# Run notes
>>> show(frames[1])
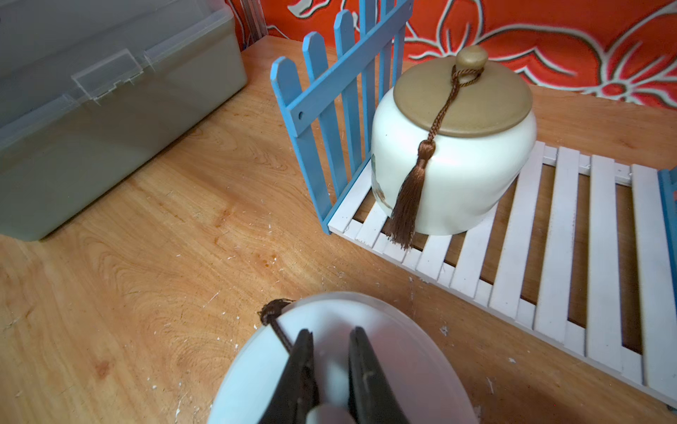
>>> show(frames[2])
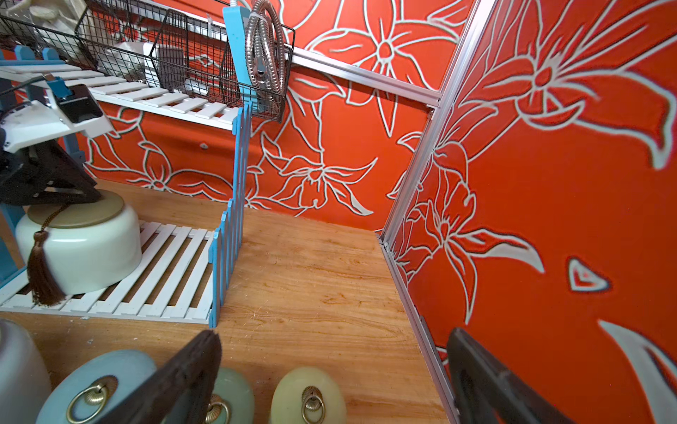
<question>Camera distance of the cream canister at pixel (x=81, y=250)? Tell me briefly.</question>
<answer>Around 32.6 cm.</answer>
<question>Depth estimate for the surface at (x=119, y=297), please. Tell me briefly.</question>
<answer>Close to 36.0 cm.</answer>
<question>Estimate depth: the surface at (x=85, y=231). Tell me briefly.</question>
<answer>32.6 cm from the camera.</answer>
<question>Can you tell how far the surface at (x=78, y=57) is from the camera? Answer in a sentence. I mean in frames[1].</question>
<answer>That's 28.8 cm.</answer>
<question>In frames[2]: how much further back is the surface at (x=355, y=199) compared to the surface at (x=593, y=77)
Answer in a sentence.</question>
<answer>I'd say 42.7 cm.</answer>
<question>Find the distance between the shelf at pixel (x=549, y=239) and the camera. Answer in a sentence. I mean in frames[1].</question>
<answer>I'd say 22.0 cm.</answer>
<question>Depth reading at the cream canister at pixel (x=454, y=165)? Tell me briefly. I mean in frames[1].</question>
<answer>16.5 cm from the camera.</answer>
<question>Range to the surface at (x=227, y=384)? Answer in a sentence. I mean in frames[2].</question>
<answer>It's about 24.1 cm away.</answer>
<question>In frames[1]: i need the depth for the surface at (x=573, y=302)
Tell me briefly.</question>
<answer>About 20.0 cm.</answer>
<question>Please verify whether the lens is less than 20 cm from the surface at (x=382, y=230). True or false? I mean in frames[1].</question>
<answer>False</answer>
